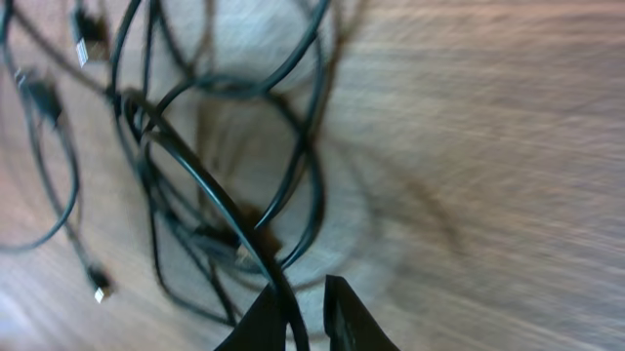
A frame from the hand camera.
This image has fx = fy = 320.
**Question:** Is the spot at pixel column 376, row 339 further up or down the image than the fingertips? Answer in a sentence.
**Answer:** The spot at pixel column 376, row 339 is further down in the image.

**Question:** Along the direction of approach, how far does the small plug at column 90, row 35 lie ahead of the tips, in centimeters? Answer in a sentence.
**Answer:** Depth-wise, along the approach, the small plug at column 90, row 35 lies in front of the fingers by 13.3 centimeters.

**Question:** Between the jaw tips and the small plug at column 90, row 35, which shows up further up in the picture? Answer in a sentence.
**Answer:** In the picture, the small plug at column 90, row 35 appears further up.

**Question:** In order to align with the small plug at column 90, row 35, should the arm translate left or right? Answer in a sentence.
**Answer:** The small plug at column 90, row 35 is positioned to the gripper's left.

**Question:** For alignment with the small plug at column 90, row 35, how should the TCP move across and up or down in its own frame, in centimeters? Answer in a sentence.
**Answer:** The alignment correction needed for the small plug at column 90, row 35 in the gripper's own frame is 13.2 centimeters left and 6.9 centimeters up.

